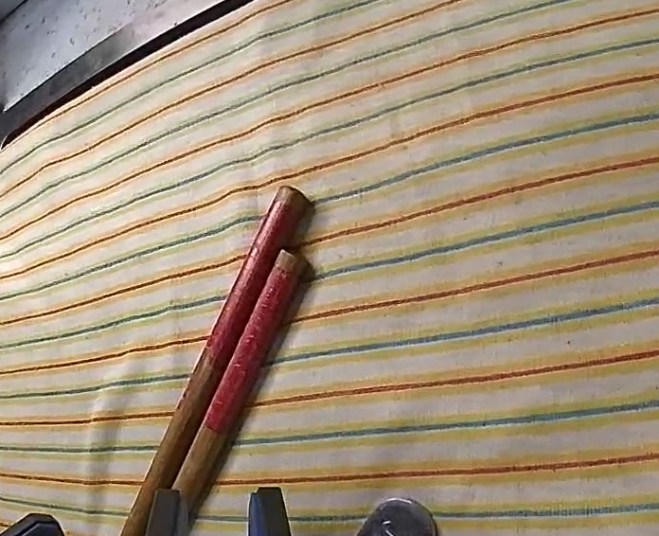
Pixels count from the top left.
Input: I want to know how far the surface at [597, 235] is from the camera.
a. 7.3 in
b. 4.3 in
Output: b
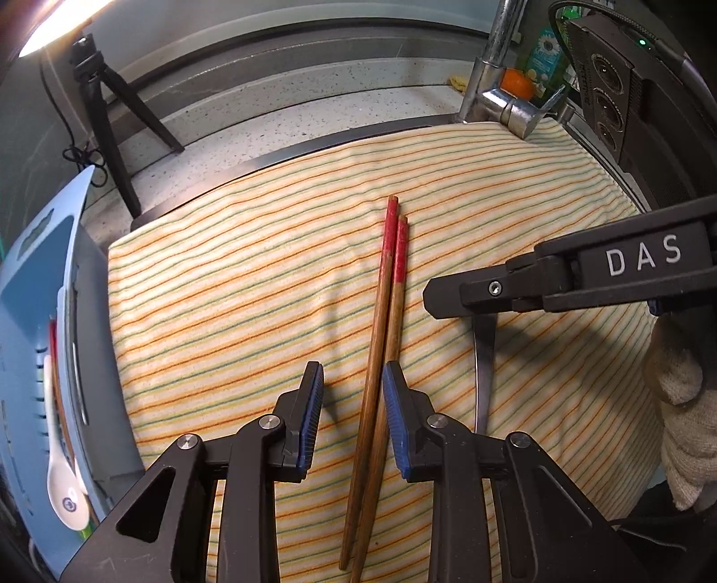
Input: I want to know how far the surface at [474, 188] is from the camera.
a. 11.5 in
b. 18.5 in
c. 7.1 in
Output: c
